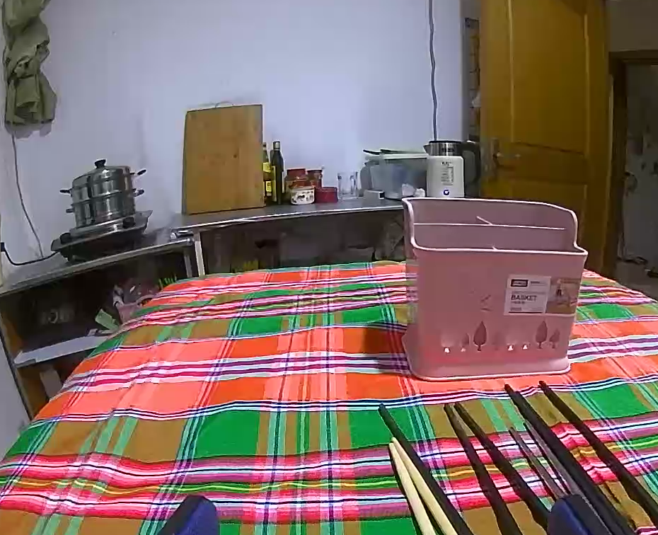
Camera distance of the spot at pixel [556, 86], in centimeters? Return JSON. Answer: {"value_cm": 173.6}
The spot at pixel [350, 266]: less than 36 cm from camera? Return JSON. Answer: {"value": false}
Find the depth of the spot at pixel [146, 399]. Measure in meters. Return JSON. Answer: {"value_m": 0.334}
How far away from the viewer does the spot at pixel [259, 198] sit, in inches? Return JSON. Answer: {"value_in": 69.1}
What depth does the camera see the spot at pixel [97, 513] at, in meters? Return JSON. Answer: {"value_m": 0.205}
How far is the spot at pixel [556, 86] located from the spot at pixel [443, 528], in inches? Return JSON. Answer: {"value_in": 82.7}
